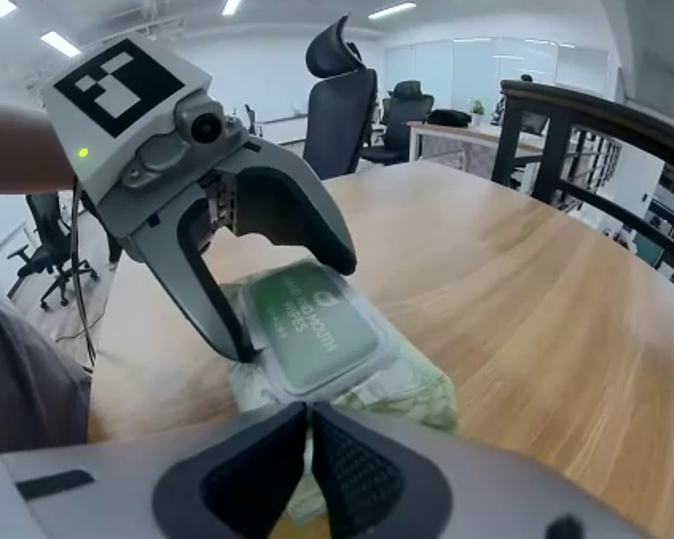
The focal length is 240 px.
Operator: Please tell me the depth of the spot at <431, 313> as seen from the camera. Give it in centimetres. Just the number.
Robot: 22.4
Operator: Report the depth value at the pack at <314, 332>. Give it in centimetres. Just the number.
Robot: 12.6
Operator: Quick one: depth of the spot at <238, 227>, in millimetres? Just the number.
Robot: 176
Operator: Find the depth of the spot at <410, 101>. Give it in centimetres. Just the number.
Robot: 218.0
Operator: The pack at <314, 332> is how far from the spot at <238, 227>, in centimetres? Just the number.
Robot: 10.6
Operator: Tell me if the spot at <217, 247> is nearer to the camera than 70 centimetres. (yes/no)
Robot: Yes
